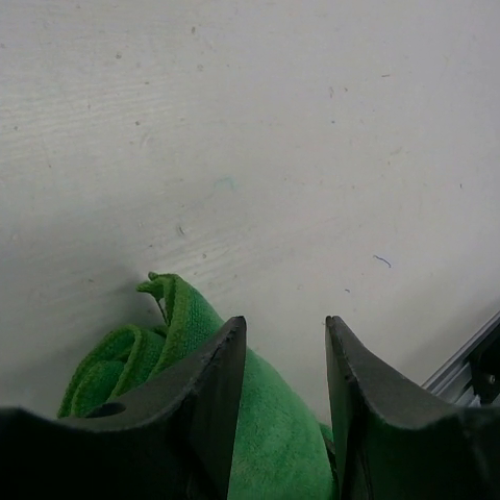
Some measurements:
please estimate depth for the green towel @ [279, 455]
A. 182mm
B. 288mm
A. 182mm
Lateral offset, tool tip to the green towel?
left 5mm
